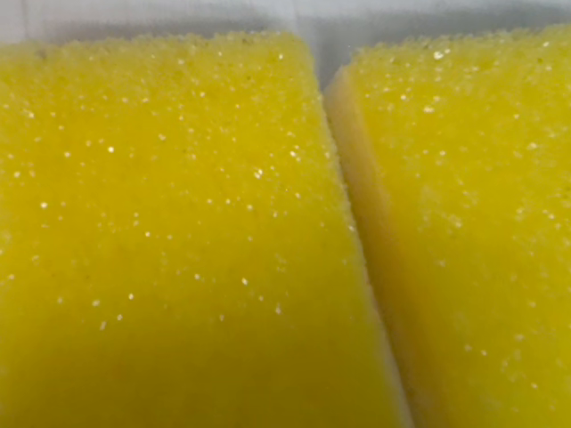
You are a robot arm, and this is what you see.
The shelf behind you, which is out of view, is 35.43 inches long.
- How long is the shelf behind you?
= 35.43 inches
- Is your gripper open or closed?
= Can't tell, no gripper is visible
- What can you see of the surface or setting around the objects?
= Only a strip of pale, whitish-grey background shows at the top.
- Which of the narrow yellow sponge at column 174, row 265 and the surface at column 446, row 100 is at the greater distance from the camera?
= surface at column 446, row 100
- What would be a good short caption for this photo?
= Close-up of two yellow sponges
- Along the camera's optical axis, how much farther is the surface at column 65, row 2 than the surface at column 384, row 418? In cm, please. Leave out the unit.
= 3
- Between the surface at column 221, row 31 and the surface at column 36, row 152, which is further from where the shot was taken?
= surface at column 221, row 31
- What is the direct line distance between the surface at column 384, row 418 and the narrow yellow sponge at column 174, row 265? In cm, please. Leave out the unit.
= 4
